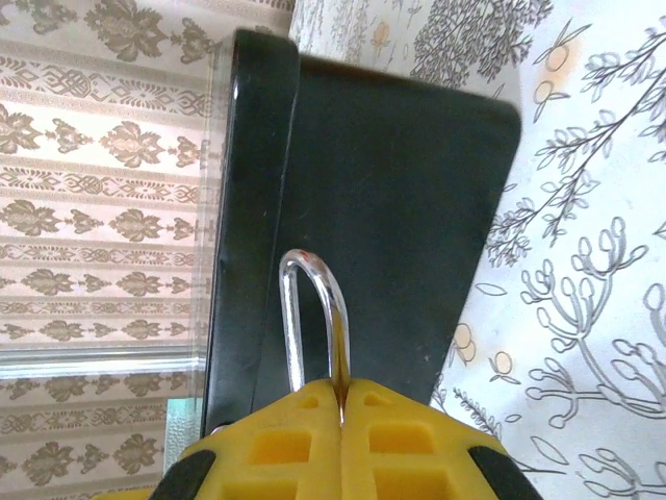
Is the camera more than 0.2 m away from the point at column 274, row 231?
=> nope
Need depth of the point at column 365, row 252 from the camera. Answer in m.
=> 0.117 m
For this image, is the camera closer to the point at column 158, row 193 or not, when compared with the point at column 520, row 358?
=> nope
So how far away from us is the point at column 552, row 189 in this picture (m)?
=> 0.111 m
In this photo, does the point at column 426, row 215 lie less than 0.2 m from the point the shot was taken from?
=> yep
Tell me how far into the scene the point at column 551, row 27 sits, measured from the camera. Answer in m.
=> 0.114 m
